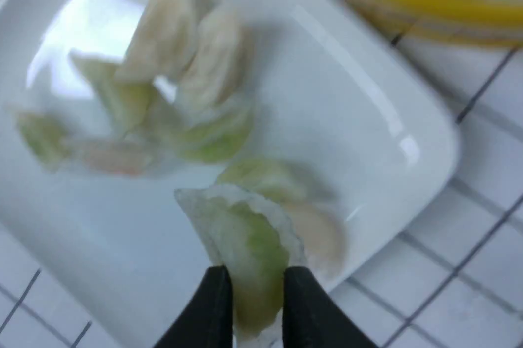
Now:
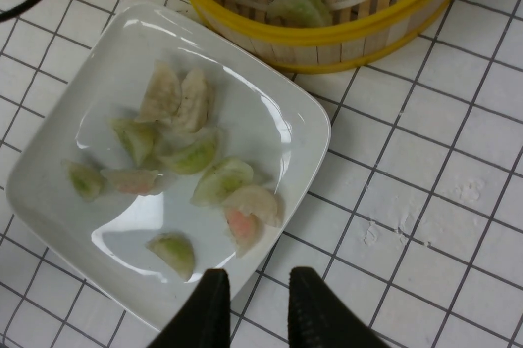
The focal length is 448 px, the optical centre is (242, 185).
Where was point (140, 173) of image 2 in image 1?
[127, 146]
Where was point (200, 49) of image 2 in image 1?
out of view
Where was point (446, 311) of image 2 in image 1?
out of view
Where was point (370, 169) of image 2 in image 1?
[498, 217]
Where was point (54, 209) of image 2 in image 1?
[0, 164]
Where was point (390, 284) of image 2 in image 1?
out of view
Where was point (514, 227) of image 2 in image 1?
out of view
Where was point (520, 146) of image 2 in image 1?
out of view
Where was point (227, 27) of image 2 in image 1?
out of view
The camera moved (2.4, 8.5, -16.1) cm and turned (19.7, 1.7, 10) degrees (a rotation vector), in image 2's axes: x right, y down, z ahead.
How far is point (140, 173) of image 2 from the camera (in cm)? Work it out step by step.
Match in image 1: (127, 146)
Lens distortion: small
With the camera's turn undone = (127, 146) rotated by (-19.7, -1.7, -10) degrees = (117, 326)
Shift in y = 326 - 173 = 153 px
Pixels from centre = 326 - 185 = 141 px
Depth = (focal length · move down - pixels from centre · move ahead) / shift = (448 · 8.5 - 141 · (-16.1)) / 153 = (3808 - (-2270.1)) / 153 = 6078.1 / 153 = 39.7 cm
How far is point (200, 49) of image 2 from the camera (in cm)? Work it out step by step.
Match in image 1: out of view, so can't triangulate
Depth ≈ 41.0 cm
